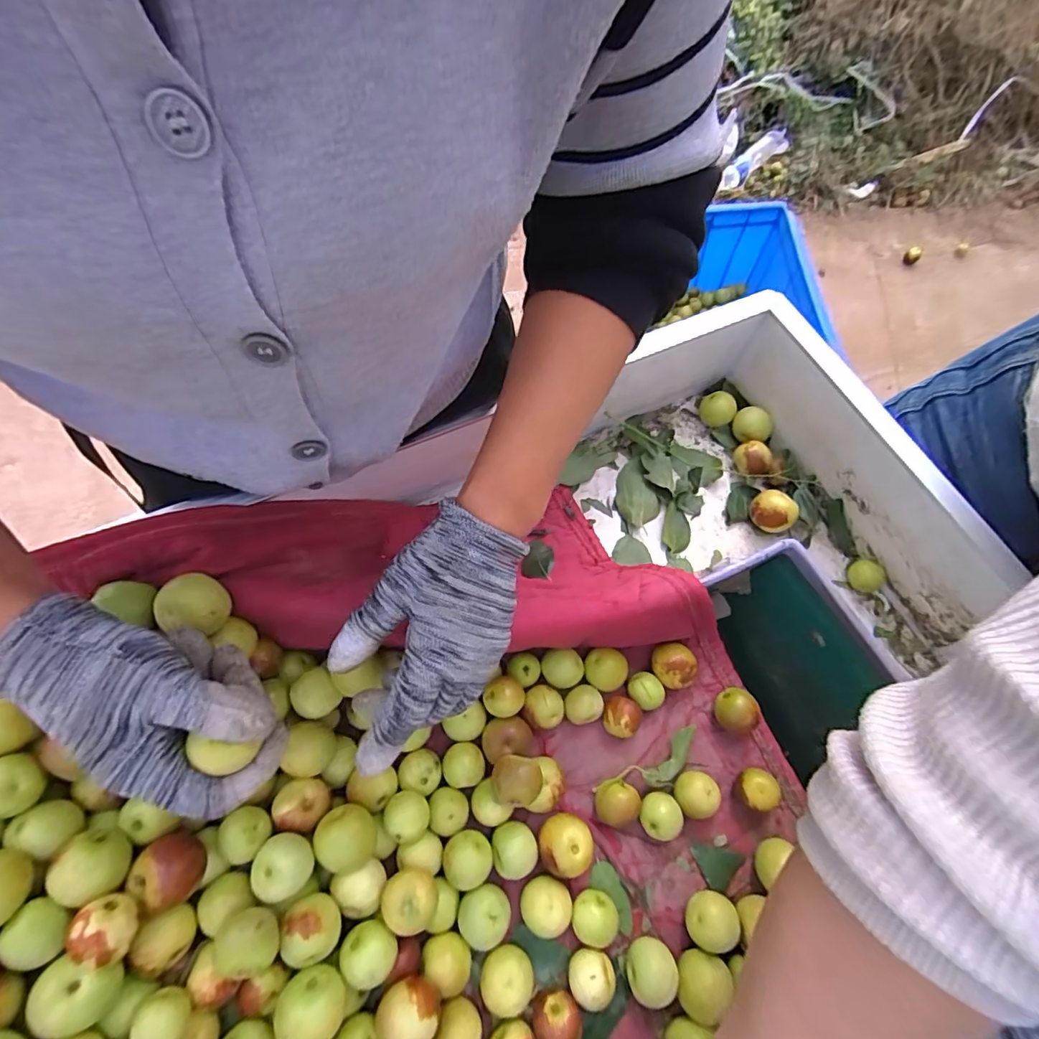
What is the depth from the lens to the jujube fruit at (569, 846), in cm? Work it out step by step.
Opposite edges: (566, 812), (566, 879)
Real size across the line of sight ~ 4.7 cm
Size in the image = 879 - 812 = 67 px
Focal length ~ 510 px
Depth = focal length * real size / size in the image = 510 * 4.7 / 67 = 35.8 cm
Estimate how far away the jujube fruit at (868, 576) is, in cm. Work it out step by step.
Opposite edges: (845, 576), (886, 576)
Real size across the line of sight ~ 3.7 cm
Size in the image = 886 - 845 = 41 px
Depth = focal length * real size / size in the image = 510 * 3.7 / 41 = 46.0 cm
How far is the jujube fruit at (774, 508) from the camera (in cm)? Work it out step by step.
Opposite edges: (749, 512), (799, 512)
Real size across the line of sight ~ 4.7 cm
Size in the image = 799 - 749 = 50 px
Depth = focal length * real size / size in the image = 510 * 4.7 / 50 = 47.9 cm
